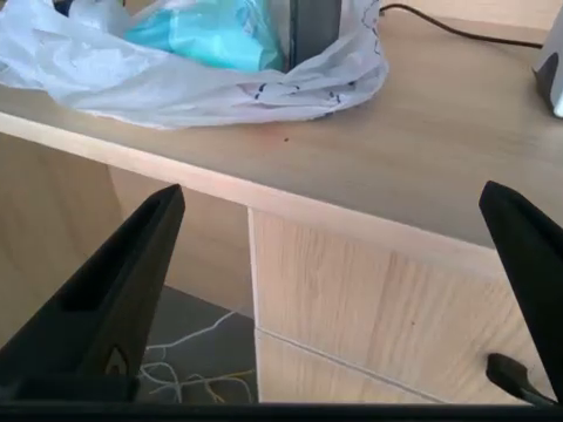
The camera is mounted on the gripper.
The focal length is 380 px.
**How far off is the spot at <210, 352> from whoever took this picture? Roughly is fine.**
114 cm

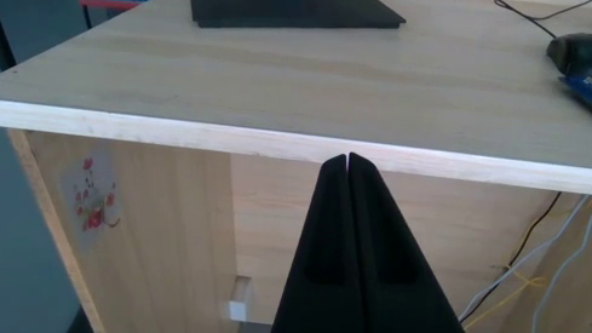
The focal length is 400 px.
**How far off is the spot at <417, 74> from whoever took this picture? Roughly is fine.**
31 cm

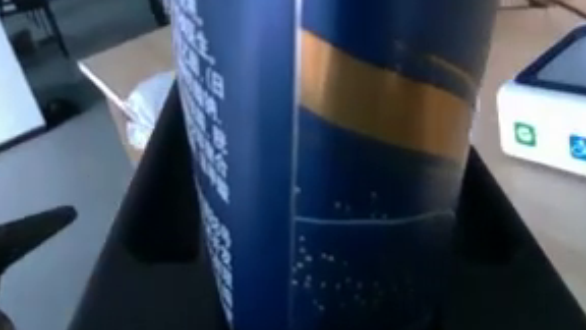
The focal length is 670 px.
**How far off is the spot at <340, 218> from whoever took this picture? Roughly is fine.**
6 cm

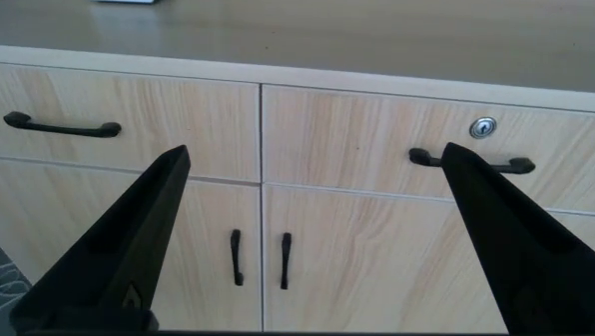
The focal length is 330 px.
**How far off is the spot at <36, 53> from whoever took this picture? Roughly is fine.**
30 cm

